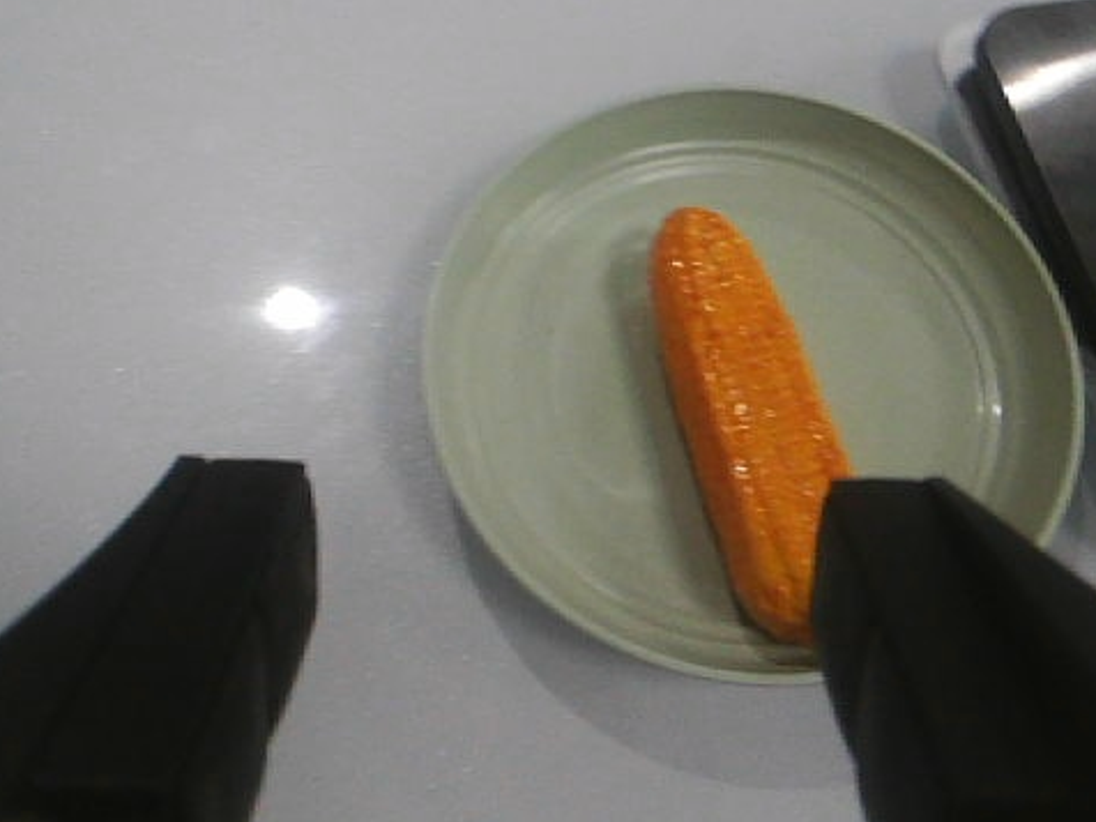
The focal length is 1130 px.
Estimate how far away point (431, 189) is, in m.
0.40
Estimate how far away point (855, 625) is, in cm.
9.7
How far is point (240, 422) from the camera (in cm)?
35.1
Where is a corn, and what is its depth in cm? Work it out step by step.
Pixel: (760, 434)
Edges: (688, 443), (822, 403)
Size in the image = sqrt((822 - 688)^2 + (443 - 403)^2) = 140 px
Real size ≈ 4.0 cm
Depth = focal length * real size / size in the image = 1130 * 4.0 / 140 = 32.3 cm
